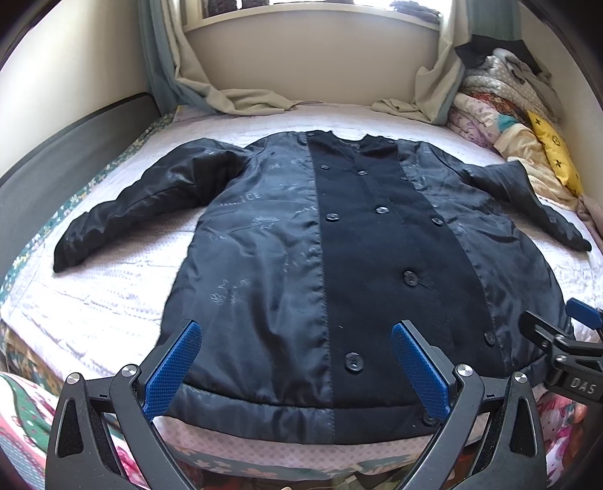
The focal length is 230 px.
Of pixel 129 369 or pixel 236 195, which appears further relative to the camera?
pixel 236 195

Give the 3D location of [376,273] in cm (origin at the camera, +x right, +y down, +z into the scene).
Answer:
(7.6, 1.5, 20.8)

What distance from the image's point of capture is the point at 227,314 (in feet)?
0.568

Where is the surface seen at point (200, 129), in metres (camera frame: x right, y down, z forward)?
(-0.344, -0.468, 0.714)

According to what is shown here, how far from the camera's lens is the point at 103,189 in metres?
0.474

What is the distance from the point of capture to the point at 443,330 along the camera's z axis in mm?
159

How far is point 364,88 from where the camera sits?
0.833m

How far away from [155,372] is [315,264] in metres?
0.168

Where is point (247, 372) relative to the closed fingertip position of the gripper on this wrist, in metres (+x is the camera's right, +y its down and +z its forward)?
(-0.034, 0.047, 0.018)

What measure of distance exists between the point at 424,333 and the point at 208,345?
0.557 feet

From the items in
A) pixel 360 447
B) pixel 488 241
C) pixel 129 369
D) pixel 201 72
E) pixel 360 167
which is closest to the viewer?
pixel 129 369

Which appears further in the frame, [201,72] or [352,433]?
[201,72]

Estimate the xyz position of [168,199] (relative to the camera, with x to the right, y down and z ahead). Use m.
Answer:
(-0.178, -0.080, 0.289)

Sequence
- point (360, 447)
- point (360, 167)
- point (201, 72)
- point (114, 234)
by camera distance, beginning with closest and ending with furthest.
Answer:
point (360, 447), point (114, 234), point (360, 167), point (201, 72)

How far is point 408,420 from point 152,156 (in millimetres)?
827

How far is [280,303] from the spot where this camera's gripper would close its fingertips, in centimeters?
5.8

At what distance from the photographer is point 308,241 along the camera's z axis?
0.778 ft

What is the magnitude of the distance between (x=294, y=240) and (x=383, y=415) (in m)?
0.180

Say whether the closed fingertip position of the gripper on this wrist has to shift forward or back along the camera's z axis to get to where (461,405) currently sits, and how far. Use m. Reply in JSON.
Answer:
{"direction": "back", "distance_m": 0.082}

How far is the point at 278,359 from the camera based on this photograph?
6.22 inches

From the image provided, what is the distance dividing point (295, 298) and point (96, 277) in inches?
11.43

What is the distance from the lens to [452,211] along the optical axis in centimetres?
27.7

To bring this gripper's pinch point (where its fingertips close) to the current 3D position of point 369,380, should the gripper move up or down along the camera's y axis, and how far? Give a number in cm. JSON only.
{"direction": "down", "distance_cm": 5.4}

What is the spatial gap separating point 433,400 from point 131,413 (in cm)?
10.5

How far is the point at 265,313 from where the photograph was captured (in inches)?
7.07

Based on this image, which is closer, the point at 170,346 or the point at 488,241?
the point at 170,346

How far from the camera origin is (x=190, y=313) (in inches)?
6.60
